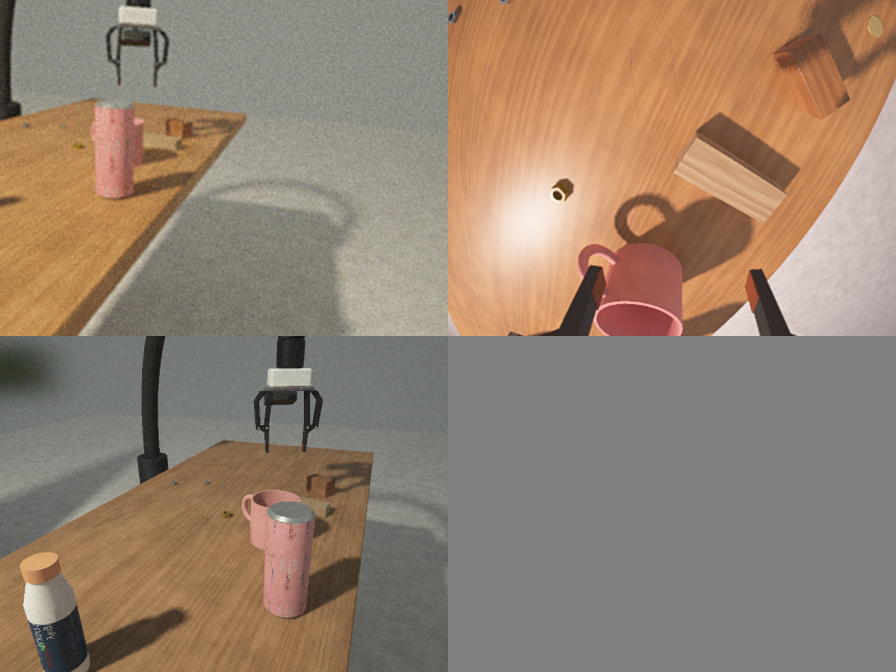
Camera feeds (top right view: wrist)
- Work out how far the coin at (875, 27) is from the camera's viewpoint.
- 15.2 cm
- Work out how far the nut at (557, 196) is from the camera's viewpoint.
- 22.7 cm
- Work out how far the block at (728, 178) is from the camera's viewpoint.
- 19.3 cm
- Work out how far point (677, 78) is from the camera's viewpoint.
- 18.6 cm
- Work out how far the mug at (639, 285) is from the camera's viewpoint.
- 19.3 cm
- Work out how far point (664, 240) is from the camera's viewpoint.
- 24.4 cm
